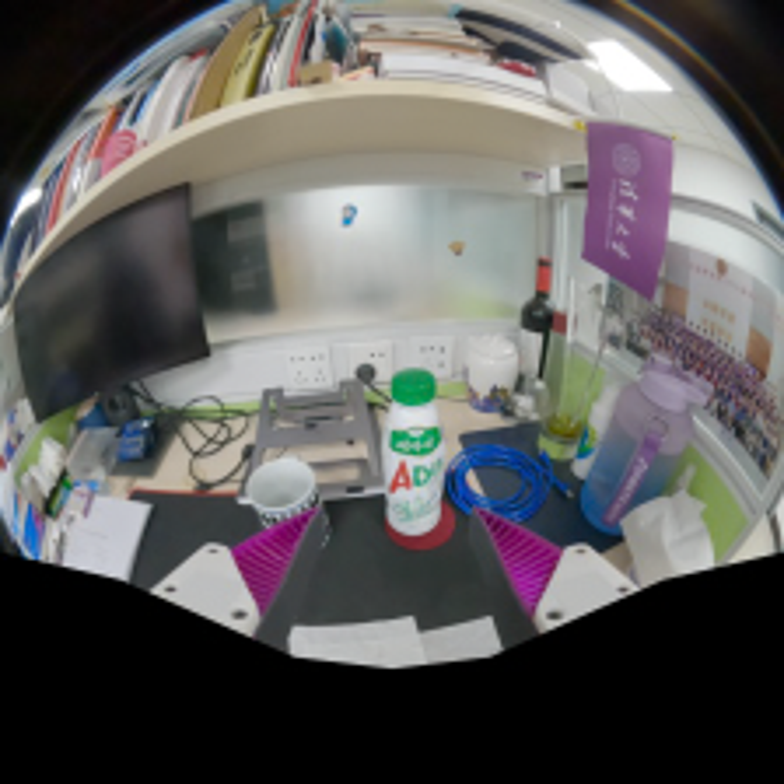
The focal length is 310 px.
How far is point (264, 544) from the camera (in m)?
0.100
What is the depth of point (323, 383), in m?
0.564
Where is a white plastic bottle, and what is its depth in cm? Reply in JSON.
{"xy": [414, 470], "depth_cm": 27.4}
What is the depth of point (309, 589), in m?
0.273
